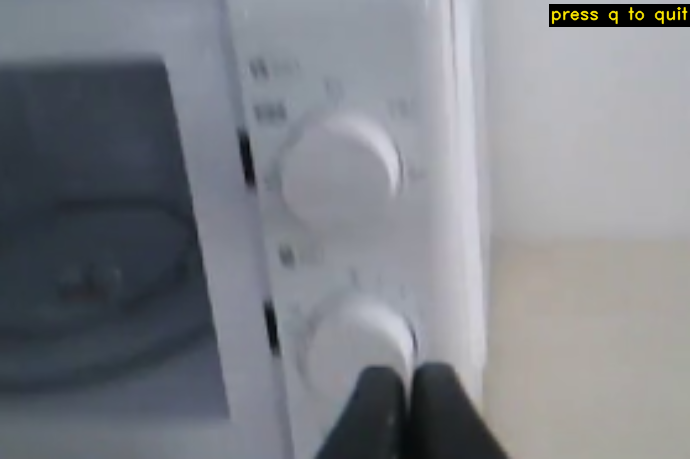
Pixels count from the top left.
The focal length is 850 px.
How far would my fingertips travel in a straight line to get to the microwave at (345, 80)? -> Approximately 22.0 cm.
